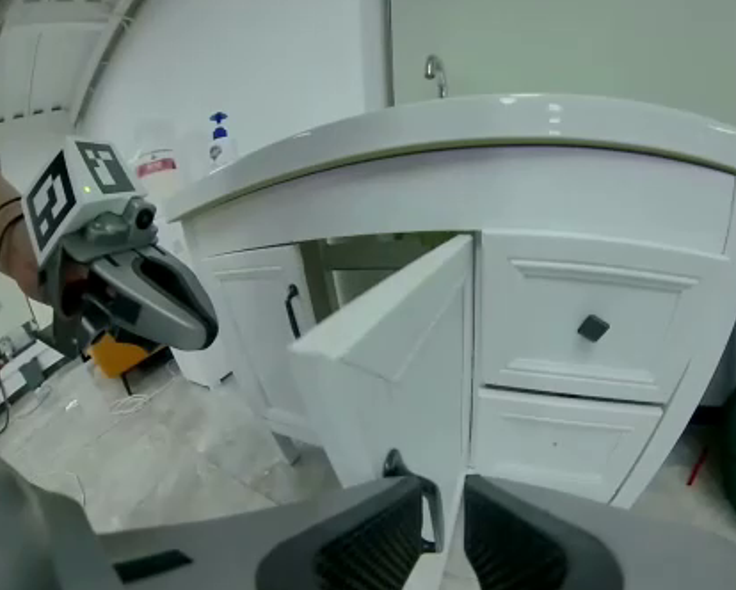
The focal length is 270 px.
[request] Please report the distance between the lens and pixel <285, 471>.
[reply] 76 cm
[request] Depth order question: does pixel <624, 361> come after pixel <203, 407> going away from the camera?
[reply] no
[request] Locate the white counter with one point.
[reply] <488, 146>
